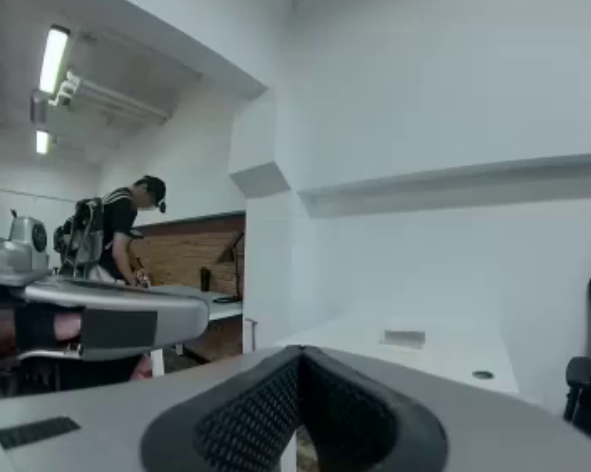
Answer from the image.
**what depth is the spot at pixel (431, 151) at
Measure in centimetres. Roughly is fine. Just the number.**
101

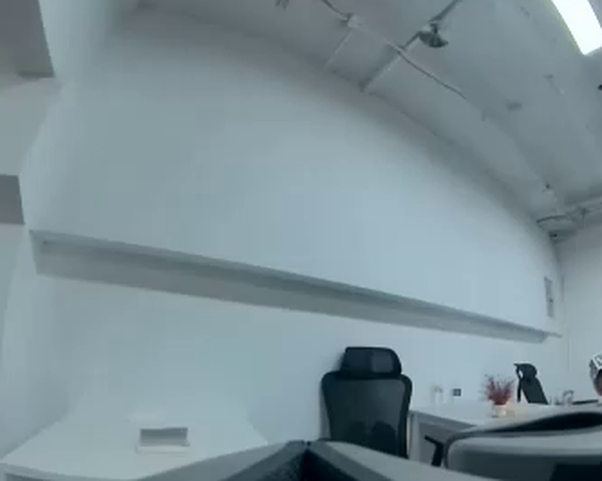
**what depth is the spot at pixel (199, 261) at
Measure in centimetres. Roughly is fine. Just the number.**
122

